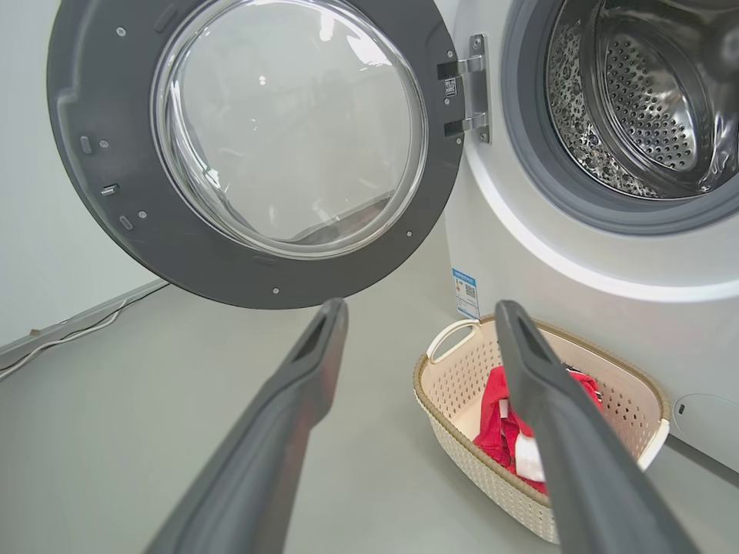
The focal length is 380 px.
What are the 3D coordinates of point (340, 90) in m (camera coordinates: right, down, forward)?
(-0.031, -0.201, 0.426)

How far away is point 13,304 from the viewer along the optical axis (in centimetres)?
104.2

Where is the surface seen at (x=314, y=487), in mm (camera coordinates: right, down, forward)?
(-84, 313, 547)

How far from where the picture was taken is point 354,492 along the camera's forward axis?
525 mm

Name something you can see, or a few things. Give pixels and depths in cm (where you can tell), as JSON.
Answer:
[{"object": "skirting", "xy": [84, 319], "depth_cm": 117.5}, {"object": "thin white cable", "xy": [28, 357]}]

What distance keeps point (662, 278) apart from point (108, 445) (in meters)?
0.95

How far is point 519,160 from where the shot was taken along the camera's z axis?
1.628 ft

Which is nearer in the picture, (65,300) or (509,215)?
(509,215)

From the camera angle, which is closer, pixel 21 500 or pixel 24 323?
pixel 21 500

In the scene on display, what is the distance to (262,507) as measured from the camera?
0.06 metres

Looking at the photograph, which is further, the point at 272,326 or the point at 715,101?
the point at 272,326

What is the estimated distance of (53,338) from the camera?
3.768 ft

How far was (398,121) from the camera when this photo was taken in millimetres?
465

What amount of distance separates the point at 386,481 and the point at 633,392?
0.36 m

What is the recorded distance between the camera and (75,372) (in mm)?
995

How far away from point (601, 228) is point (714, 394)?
23.8cm

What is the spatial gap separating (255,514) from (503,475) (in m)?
0.38

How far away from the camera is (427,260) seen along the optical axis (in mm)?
1062
